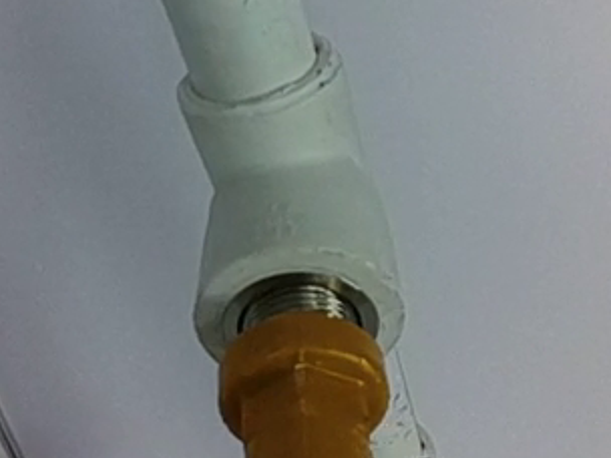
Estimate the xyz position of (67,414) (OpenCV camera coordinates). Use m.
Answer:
(-0.242, 0.193, 0.666)

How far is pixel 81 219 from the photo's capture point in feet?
2.00

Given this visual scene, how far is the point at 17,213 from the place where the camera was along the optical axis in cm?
60.9

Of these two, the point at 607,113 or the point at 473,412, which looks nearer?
the point at 607,113

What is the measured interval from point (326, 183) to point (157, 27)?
0.47 m

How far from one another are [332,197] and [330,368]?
0.04 metres

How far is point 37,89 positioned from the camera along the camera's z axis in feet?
1.89

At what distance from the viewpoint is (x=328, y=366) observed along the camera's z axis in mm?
105

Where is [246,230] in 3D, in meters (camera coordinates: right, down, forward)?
(-0.011, 0.000, 0.127)

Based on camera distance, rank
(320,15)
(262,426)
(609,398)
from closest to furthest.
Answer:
(262,426), (320,15), (609,398)

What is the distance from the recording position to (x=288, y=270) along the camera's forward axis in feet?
0.40

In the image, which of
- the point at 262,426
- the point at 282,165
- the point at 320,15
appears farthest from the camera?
the point at 320,15

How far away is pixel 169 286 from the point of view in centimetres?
62.5

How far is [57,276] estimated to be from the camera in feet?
2.05

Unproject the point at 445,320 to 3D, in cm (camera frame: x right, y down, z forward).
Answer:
(12.8, 8.5, 62.9)

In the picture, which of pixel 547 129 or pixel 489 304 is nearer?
pixel 547 129

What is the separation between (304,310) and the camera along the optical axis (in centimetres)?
11.7

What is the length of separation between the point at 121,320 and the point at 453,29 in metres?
0.40

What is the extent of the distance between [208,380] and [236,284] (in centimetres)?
55.0

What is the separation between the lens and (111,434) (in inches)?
26.42

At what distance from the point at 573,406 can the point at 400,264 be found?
0.796 feet

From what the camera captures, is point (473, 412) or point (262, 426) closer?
point (262, 426)

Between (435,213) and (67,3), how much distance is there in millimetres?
372
